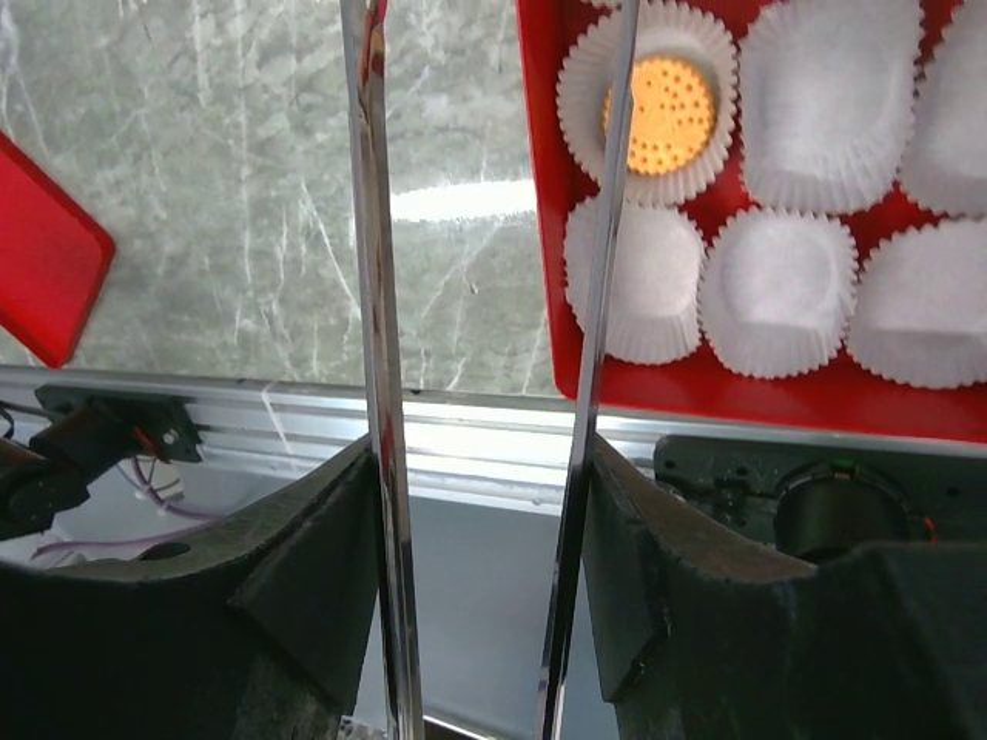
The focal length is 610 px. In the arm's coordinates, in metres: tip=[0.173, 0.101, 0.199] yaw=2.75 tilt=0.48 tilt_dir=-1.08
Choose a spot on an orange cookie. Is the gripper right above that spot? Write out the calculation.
Orange cookie: pixel (673, 119)
Spot straight below the gripper: (632, 221)
Offset right in the image: about 0.012 m
Offset up in the image: about 0.045 m
Image right, in the arm's axes = (cos(yaw), sin(yaw)) = (cos(2.75), sin(2.75)) = (-0.924, 0.382)
Image up, in the arm's axes = (-sin(yaw), cos(yaw)) = (-0.382, -0.924)
Move = offset right * image right + offset up * image up = 0.012 * (-0.924, 0.382) + 0.045 * (-0.382, -0.924) = (-0.028, -0.037) m
Goal = tip + move = (0.173, 0.101) + (-0.028, -0.037) = (0.145, 0.064) m
Distance to move = sqrt((-0.028)^2 + (-0.037)^2) = 0.046 m
Lined up (within 0.02 m)? 0.046 >= 0.02, so no
